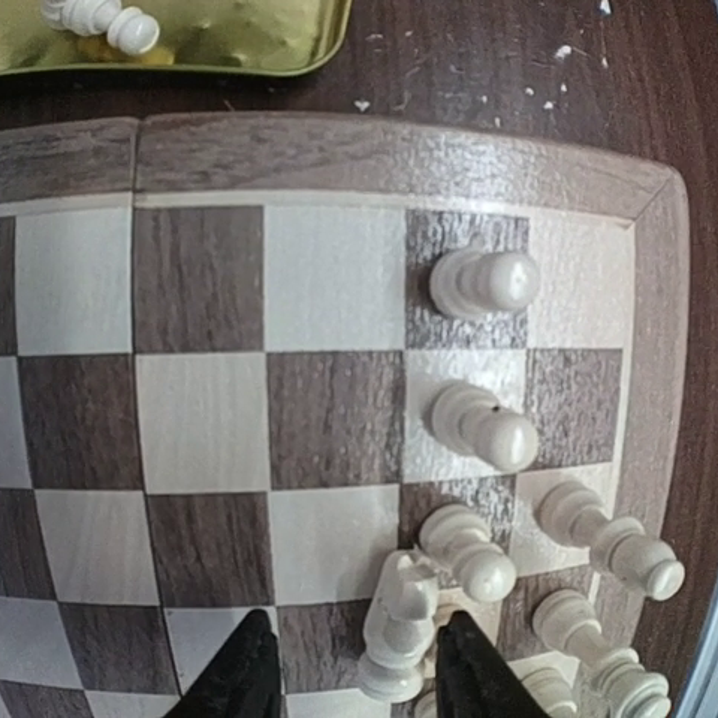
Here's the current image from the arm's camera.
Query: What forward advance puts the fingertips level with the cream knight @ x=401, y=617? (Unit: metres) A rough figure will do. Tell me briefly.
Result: Estimated 0.01 m.
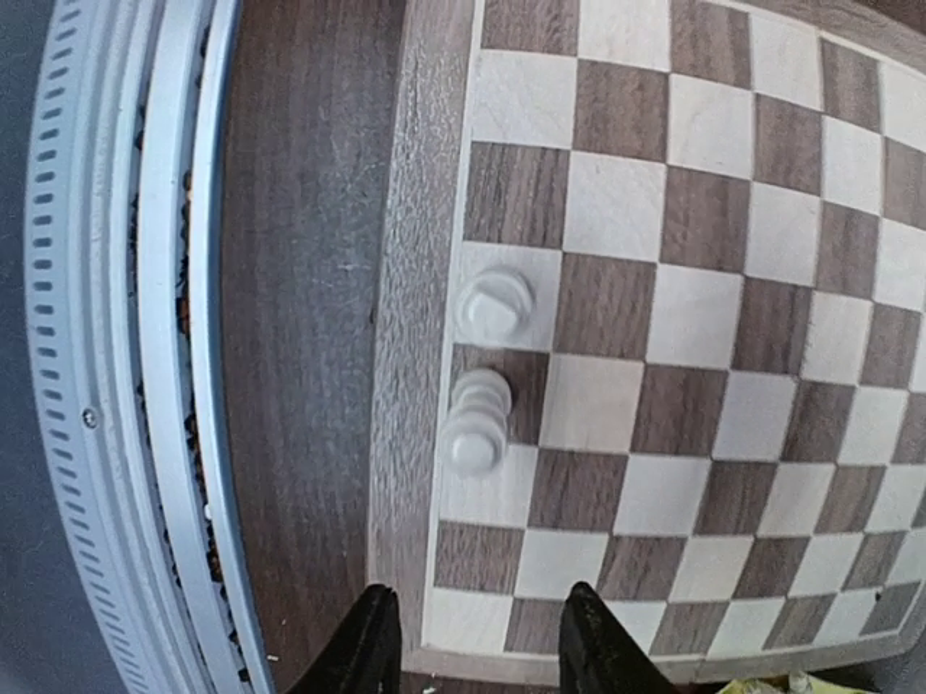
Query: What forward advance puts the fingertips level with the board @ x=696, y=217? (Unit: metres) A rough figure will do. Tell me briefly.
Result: Estimated 0.08 m.
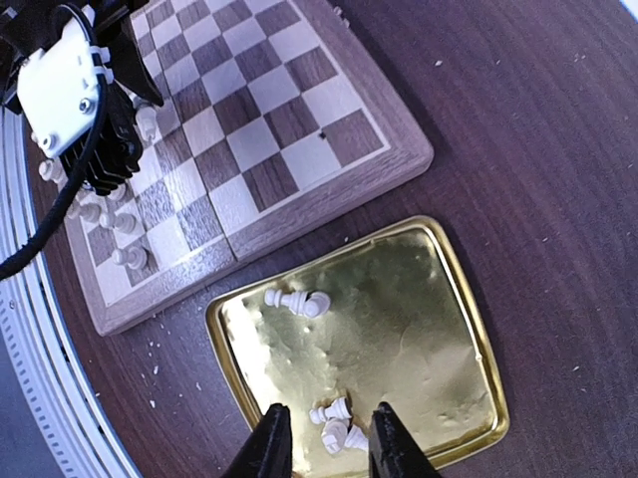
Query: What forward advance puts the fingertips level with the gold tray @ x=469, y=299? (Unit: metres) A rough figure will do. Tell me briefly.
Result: Estimated 0.11 m.
